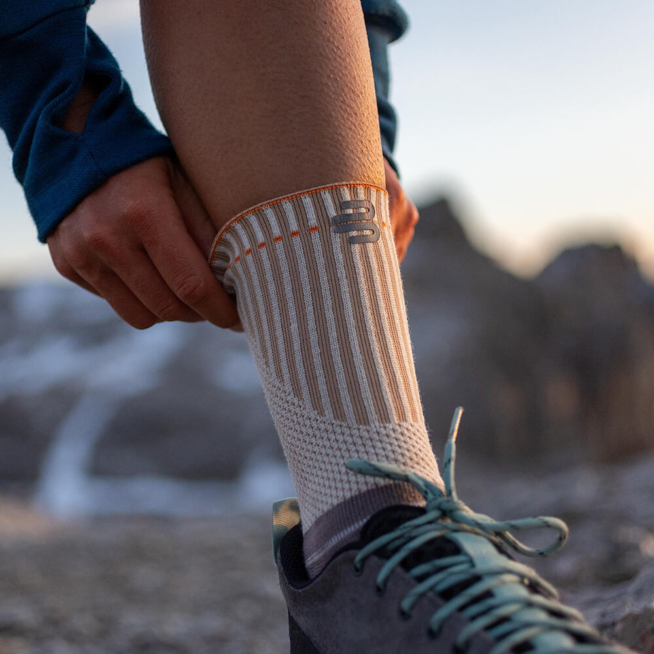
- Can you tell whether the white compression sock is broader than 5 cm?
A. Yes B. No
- A.
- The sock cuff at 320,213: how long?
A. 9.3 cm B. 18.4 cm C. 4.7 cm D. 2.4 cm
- A.
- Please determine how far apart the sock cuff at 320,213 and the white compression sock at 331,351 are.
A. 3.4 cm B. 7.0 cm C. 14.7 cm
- B.
